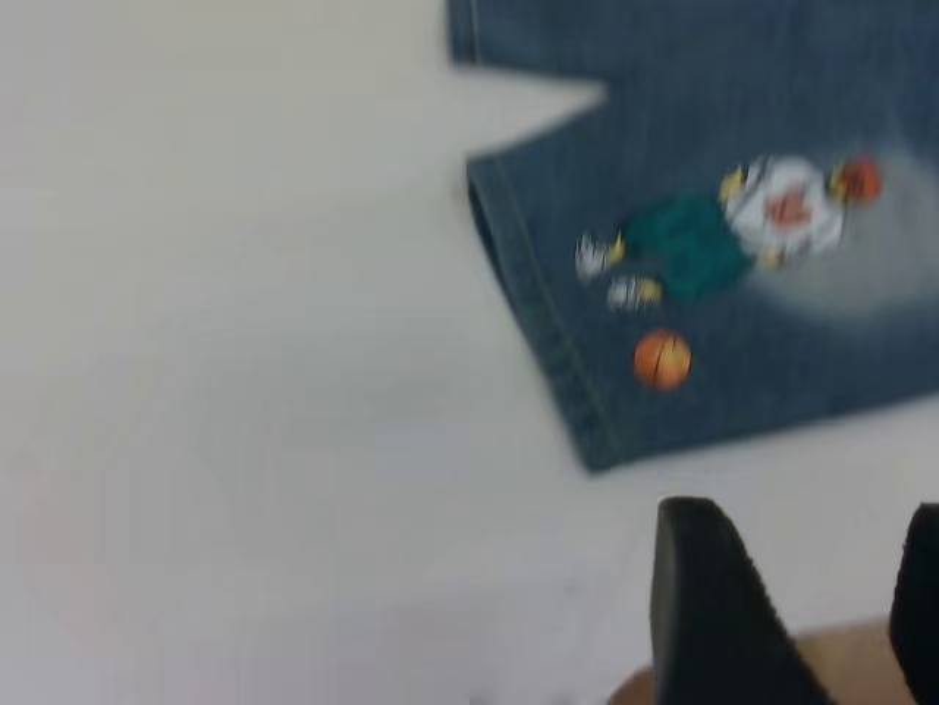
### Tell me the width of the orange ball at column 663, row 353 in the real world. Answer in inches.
1 inch

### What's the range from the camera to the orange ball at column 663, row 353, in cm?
45 centimetres

